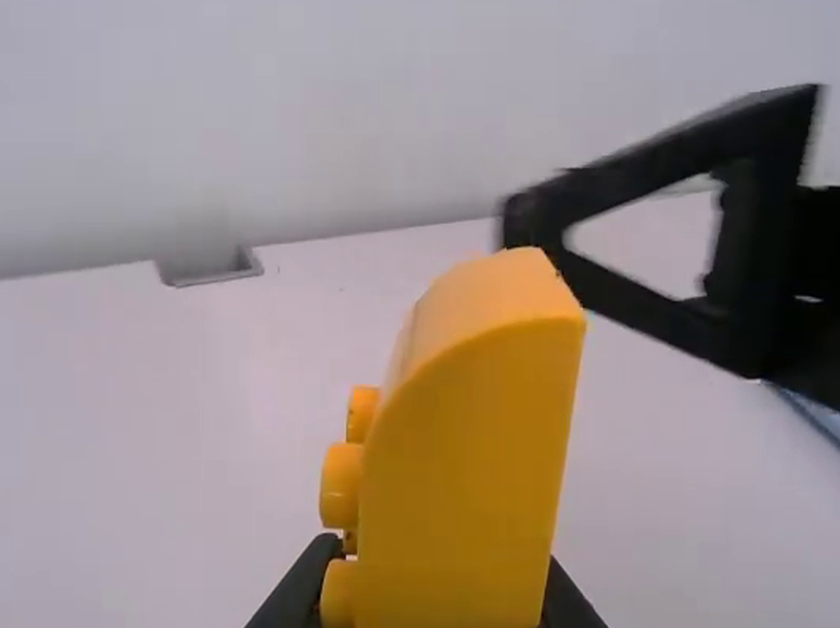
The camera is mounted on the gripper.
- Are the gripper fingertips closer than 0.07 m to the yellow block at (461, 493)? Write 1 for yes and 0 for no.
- 1
